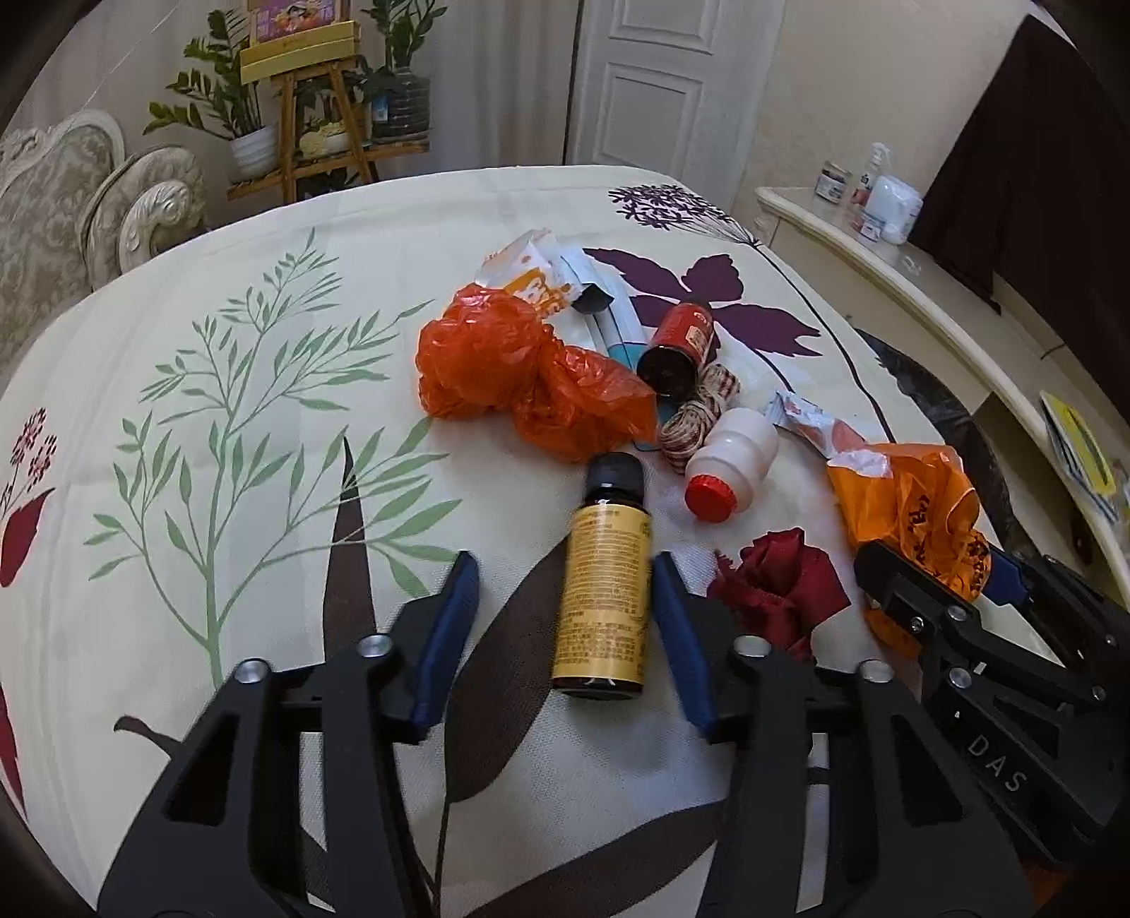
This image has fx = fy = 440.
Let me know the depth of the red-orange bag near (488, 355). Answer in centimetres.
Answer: About 12.3 centimetres.
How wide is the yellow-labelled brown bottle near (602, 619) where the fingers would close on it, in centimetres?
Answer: Roughly 2.2 centimetres.
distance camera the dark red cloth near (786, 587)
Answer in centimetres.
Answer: The camera is 10.4 centimetres from the dark red cloth near (786, 587).
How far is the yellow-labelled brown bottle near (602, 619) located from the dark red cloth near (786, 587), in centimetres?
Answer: That's roughly 5.1 centimetres.
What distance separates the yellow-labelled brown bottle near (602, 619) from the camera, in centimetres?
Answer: I'd estimate 10.0 centimetres.
